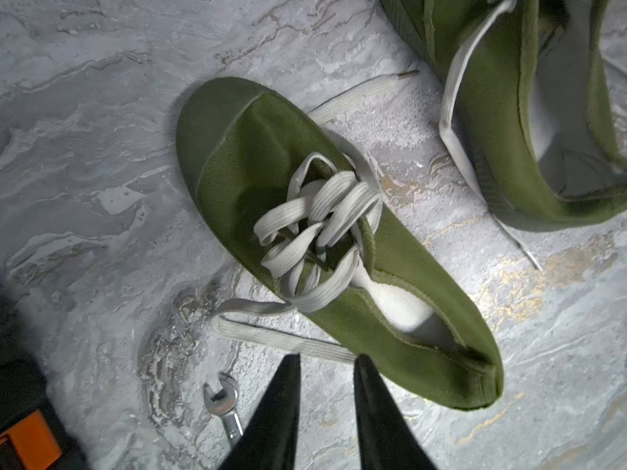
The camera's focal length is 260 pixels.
How far forward, along the gripper's axis, is the green shoe at (x=255, y=165) from the tips of the jaws? (in centimetres) Return JSON. Answer: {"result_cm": 10.5}
how much to move the arm left or right and up or down so it lines up with the green shoe at (x=255, y=165)
(in centimetres) Return JSON. Positive means left and up. Answer: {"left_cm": 4.8, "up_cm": 4.2}
